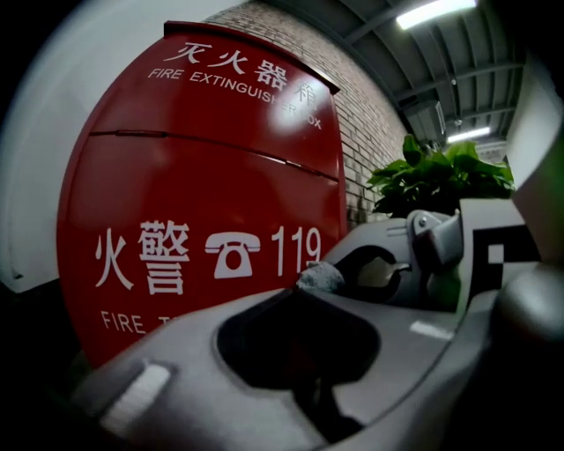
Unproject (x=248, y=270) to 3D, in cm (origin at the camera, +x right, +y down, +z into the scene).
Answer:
(-3.5, 4.3, 11.4)

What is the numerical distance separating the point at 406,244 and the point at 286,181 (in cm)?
12.4

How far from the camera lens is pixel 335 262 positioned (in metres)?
0.122

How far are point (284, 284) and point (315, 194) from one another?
0.365 feet

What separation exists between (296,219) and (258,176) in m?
0.059

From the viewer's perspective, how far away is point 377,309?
0.052m

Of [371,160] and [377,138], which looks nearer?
[371,160]

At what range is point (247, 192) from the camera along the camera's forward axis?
11.6 cm

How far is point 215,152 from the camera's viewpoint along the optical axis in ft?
0.329

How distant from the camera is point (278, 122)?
133 millimetres

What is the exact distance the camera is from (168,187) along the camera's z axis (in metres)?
0.081

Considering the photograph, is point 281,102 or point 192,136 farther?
point 281,102

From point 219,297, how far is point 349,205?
546 mm

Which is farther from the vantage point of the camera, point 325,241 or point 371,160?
point 371,160

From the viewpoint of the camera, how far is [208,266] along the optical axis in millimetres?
96

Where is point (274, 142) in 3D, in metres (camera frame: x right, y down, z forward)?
(-0.014, -0.088, 0.130)

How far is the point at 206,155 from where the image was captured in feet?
0.316

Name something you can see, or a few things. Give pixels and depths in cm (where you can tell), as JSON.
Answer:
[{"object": "brick wall", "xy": [375, 133], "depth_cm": 76.9}, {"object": "leafy green plant", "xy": [441, 175]}, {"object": "cloth", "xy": [319, 278], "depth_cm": 11.1}]
